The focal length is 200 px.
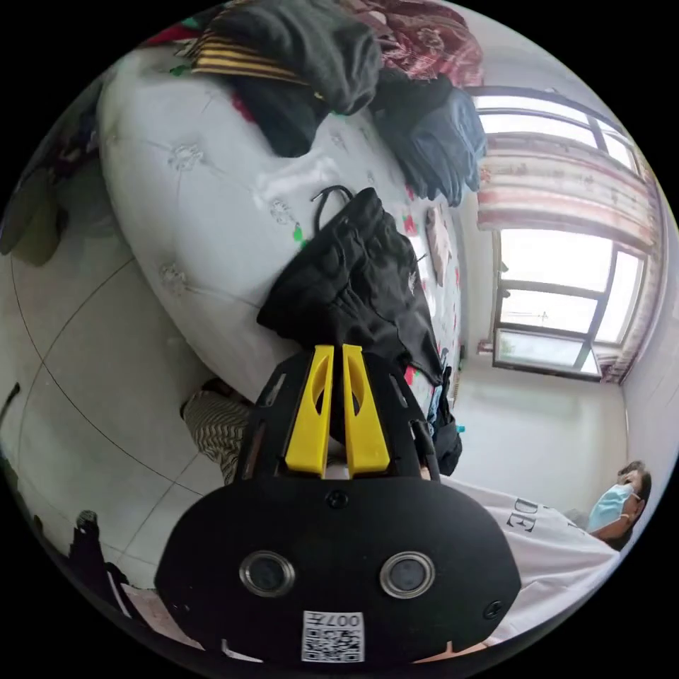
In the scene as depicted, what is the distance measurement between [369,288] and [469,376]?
2.689m

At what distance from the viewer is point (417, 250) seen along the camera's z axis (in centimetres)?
61.4

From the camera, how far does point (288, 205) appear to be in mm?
206

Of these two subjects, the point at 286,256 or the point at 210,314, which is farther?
the point at 286,256

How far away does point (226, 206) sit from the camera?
0.148 meters

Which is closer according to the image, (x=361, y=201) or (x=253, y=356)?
(x=253, y=356)

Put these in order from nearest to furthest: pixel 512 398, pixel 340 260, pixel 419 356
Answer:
1. pixel 340 260
2. pixel 419 356
3. pixel 512 398

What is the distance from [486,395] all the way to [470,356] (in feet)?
2.084

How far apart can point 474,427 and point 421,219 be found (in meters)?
2.197

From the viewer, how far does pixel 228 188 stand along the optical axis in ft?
0.467

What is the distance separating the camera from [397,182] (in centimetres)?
46.1

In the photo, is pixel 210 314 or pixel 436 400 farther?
pixel 436 400

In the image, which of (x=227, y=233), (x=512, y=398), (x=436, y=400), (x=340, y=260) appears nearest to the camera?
(x=227, y=233)

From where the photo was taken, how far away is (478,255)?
1562 mm

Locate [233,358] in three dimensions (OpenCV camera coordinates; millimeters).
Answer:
(-114, 13, 194)

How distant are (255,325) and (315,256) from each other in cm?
11.4

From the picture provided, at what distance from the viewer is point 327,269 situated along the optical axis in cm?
23.3

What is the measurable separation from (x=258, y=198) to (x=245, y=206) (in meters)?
0.023

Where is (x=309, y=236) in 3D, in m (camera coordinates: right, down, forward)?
(-0.042, -0.147, 0.241)

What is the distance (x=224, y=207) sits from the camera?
0.147 meters

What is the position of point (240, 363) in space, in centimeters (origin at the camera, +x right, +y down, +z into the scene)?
(-10.9, 1.8, 19.9)

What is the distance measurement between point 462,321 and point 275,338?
254.5 centimetres

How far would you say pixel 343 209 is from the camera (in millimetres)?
282
